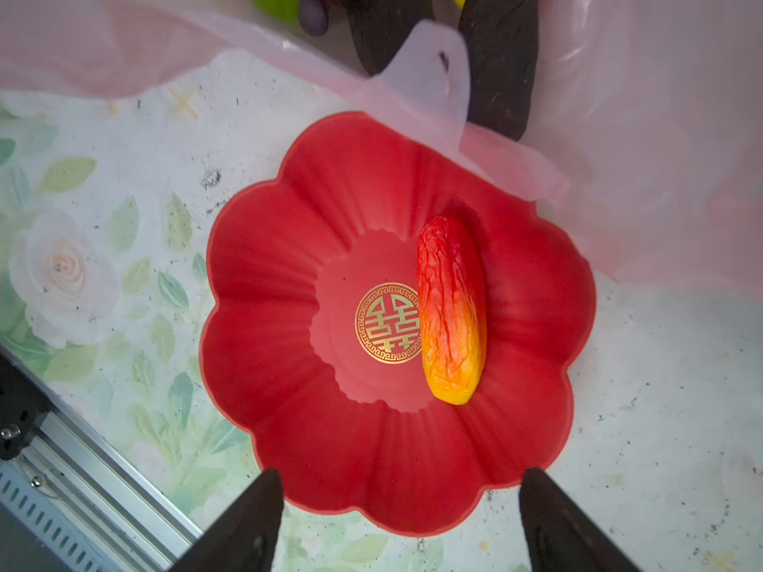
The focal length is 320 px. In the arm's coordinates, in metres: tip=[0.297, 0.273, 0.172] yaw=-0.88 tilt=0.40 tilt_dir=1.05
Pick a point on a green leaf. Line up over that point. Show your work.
Green leaf: pixel (122, 223)
Where the gripper would land: (424, 365)
Gap right in the picture ≈ -0.261 m
Gap up in the picture ≈ 0.096 m
Picture right, in the arm's axes = (cos(yaw), sin(yaw)) = (cos(-0.88), sin(-0.88)) = (0.637, -0.771)
Picture up, in the arm's axes = (-sin(yaw), cos(yaw)) = (0.771, 0.637)
Move = gap right · picture right + gap up · picture up = -0.261 · (0.637, -0.771) + 0.096 · (0.771, 0.637) = (-0.092, 0.262) m
Target = tip + move = (0.297, 0.273) + (-0.092, 0.262) = (0.205, 0.535) m
Length of the move = √((-0.092)² + 0.262²) = 0.278 m
Lined up to begin with (within 0.02 m)? 0.278 ≥ 0.02, so no
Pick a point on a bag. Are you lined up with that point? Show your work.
Bag: pixel (691, 159)
Where the gripper would land: (424, 365)
Gap right in the picture ≈ 0.177 m
Gap up in the picture ≈ 0.130 m
Picture right, in the arm's axes = (cos(yaw), sin(yaw)) = (cos(-0.88), sin(-0.88)) = (0.637, -0.771)
Picture up, in the arm's axes = (-sin(yaw), cos(yaw)) = (0.771, 0.637)
Move = gap right · picture right + gap up · picture up = 0.177 · (0.637, -0.771) + 0.130 · (0.771, 0.637) = (0.213, -0.054) m
Target = tip + move = (0.297, 0.273) + (0.213, -0.054) = (0.510, 0.219) m
Length of the move = √(0.213² + (-0.054)²) = 0.220 m
Lined up (within 0.02 m)? 0.220 ≥ 0.02, so no
